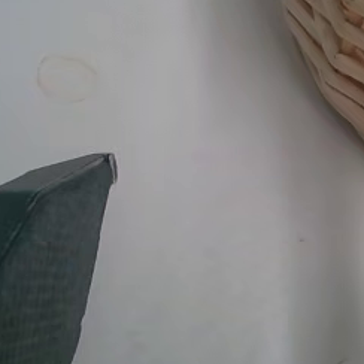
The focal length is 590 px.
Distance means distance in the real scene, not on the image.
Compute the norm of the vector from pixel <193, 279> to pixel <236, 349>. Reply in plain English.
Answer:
distance from pixel <193, 279> to pixel <236, 349> is roughly 0.7in
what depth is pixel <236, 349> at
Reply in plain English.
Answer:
The estimated depth of pixel <236, 349> from the camera is 5.2in.
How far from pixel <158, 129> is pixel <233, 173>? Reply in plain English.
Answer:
The straight-line distance between pixel <233, 173> and pixel <158, 129> is 1.0in.
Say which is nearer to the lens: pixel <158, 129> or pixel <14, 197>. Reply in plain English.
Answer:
Measured from the camera, the closer of pixel <158, 129> and pixel <14, 197> is pixel <14, 197>.
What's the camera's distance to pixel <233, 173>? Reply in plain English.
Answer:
The scene depth at pixel <233, 173> is 6.2in.
